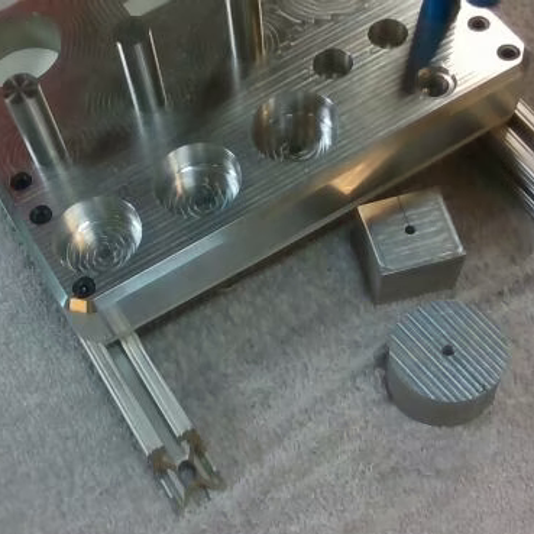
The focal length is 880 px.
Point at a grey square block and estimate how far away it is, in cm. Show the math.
Position in the image: (410, 249)
Opposite edges: (358, 257), (456, 235)
Size in pixels = √((456 − 358)² + (257 − 235)²) = 100 px
Real size ≈ 4.6 cm
Depth = focal length × real size ÷ size in pixels = 880 × 4.6 ÷ 100 = 40.5 cm
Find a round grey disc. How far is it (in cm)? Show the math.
Position in the image: (447, 353)
Opposite edges: (420, 420), (466, 305)
Size in pixels = √((466 − 420)² + (420 − 305)²) = 124 px
Real size ≈ 5.4 cm
Depth = focal length × real size ÷ size in pixels = 880 × 5.4 ÷ 124 = 38.3 cm
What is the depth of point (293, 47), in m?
0.426
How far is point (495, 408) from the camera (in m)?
0.398
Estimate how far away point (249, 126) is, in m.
0.410
